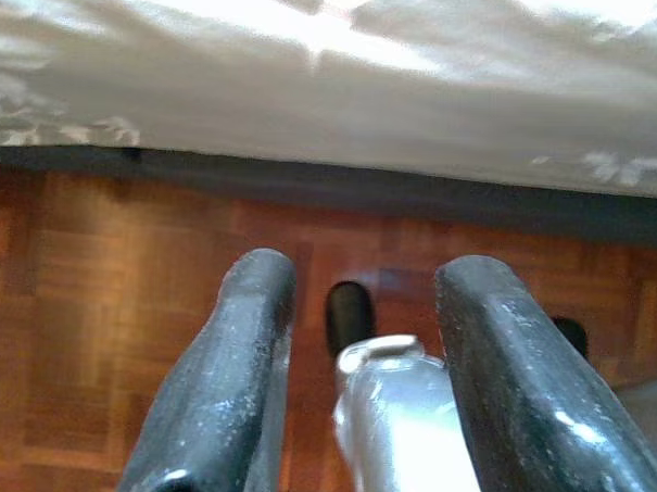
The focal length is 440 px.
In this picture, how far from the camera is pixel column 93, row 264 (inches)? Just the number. 25.6
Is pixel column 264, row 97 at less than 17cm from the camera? no
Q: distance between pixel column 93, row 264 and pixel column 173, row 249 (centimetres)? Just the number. 11.9
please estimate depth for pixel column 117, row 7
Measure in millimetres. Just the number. 222
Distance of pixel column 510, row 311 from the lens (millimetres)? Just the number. 71
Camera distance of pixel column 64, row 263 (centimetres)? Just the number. 65.0
